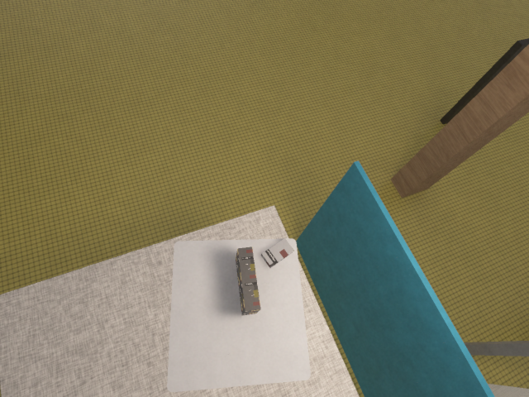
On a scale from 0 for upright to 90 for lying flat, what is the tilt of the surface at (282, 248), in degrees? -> 90
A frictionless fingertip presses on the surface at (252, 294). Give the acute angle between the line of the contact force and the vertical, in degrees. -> 0
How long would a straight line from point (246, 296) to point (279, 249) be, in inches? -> 9
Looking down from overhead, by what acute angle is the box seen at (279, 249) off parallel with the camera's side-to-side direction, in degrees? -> 36
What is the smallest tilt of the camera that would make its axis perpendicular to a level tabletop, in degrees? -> 26
